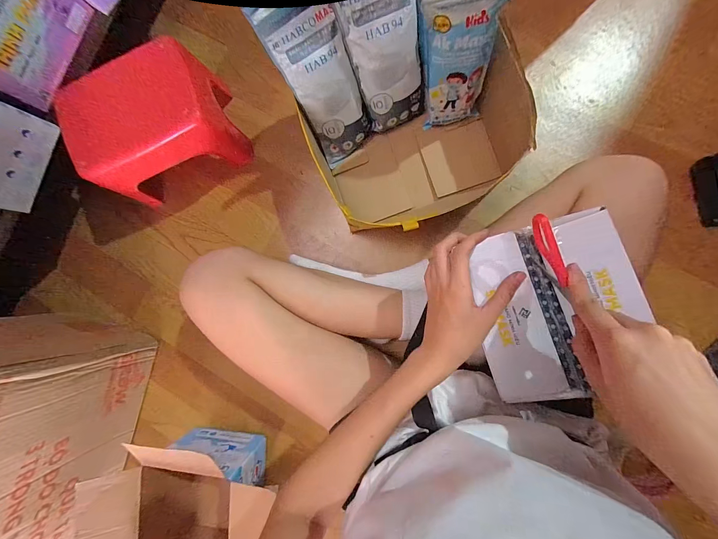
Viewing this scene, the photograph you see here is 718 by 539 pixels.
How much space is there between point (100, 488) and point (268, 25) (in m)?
0.691

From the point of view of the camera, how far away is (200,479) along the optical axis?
56.5 centimetres

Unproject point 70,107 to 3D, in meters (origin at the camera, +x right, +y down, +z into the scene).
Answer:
(-0.455, -0.255, 0.479)

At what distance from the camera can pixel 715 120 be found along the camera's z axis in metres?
0.489

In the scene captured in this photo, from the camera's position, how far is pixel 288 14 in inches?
14.33

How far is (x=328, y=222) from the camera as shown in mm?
574

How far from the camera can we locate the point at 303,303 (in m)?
0.455

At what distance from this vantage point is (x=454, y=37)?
0.390m

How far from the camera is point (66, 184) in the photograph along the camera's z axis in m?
0.566

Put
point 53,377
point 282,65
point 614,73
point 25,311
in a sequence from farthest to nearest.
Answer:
point 25,311
point 614,73
point 53,377
point 282,65

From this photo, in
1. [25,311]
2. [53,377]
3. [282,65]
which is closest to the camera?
[282,65]

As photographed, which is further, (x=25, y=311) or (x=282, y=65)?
(x=25, y=311)

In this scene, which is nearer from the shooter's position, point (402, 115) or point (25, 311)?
point (402, 115)

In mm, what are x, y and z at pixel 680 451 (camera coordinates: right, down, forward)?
(195, 111, 184)

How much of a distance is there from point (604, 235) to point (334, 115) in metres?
0.391

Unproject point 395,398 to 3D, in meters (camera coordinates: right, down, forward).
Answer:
(0.040, 0.139, 0.329)

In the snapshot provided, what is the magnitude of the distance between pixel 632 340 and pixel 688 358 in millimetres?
33

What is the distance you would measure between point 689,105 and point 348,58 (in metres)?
0.563

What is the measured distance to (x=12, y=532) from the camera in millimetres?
435

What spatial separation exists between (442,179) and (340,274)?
250mm

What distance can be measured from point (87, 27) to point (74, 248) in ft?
1.306

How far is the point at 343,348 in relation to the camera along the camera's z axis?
0.479 meters

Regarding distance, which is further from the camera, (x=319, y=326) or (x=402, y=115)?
(x=402, y=115)
